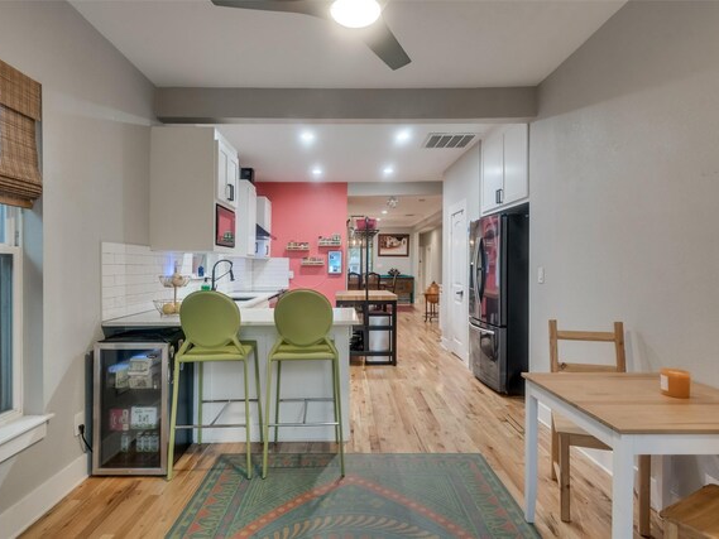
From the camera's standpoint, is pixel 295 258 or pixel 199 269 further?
pixel 295 258

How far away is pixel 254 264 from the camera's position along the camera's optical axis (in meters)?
6.08

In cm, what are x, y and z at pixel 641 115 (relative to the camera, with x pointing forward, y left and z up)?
(201, -149, 82)

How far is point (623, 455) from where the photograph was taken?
1154 mm

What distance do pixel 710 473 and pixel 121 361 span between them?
3064 millimetres

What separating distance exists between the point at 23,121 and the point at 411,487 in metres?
2.73

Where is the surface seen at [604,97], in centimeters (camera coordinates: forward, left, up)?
(228, -147, 104)

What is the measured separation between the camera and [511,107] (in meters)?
3.05

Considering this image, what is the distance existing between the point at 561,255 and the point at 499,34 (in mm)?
1534

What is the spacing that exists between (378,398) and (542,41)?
3053 millimetres

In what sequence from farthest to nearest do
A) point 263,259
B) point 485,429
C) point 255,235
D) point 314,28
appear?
point 263,259 → point 255,235 → point 485,429 → point 314,28

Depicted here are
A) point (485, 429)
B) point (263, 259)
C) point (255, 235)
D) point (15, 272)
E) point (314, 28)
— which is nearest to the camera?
point (15, 272)

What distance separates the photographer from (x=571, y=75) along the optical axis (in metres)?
2.59

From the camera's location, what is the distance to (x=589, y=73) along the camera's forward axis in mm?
2413

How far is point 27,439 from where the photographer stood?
1.67 m

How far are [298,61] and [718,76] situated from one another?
226 centimetres

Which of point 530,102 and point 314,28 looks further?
point 530,102

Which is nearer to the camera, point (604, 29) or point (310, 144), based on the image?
point (604, 29)

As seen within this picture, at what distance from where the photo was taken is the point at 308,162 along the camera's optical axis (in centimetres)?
497

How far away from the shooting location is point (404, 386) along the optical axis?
3828mm

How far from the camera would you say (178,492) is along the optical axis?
78.7 inches

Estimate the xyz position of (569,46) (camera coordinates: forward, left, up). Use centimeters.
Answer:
(248, -137, 147)

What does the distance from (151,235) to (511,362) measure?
11.1 feet
